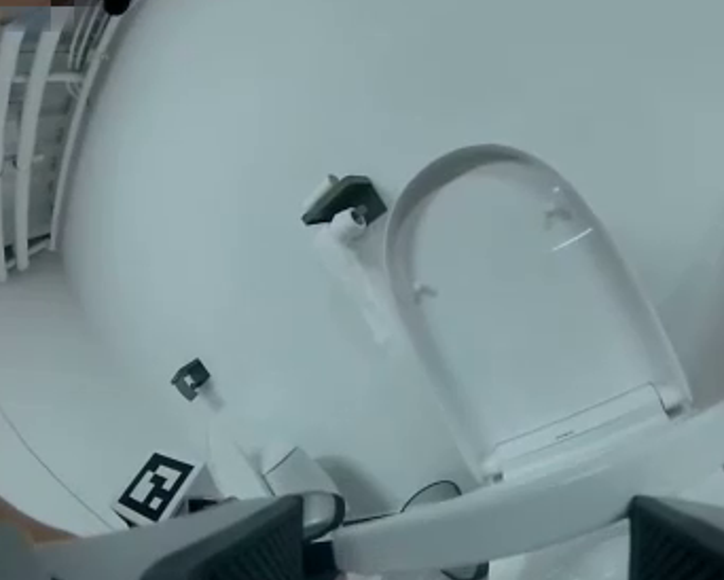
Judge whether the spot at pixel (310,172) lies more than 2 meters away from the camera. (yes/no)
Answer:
No.
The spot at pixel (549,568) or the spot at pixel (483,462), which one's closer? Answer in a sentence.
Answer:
The spot at pixel (549,568) sits closer.
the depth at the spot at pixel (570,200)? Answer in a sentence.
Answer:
I'd estimate 0.400 meters.
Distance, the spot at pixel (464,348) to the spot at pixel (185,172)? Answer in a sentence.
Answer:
I get 1.152 meters.
